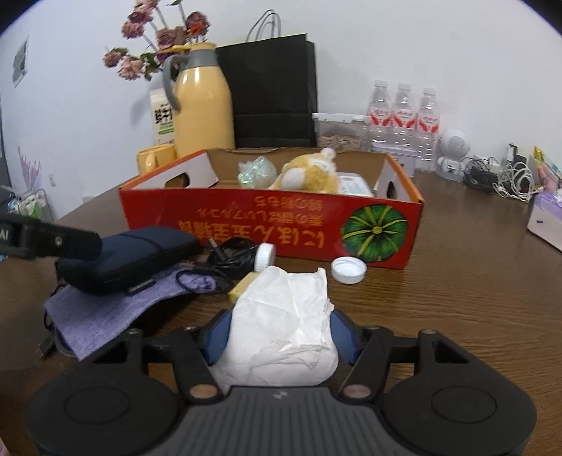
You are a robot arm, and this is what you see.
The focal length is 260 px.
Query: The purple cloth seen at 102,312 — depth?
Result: That's 14.7 cm.
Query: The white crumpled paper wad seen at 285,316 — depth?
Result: That's 12.6 cm.
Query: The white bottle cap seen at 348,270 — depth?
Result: That's 22.1 cm.
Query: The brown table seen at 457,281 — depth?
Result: That's 21.7 cm.
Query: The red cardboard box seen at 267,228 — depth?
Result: That's 24.3 cm.
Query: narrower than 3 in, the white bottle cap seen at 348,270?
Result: yes
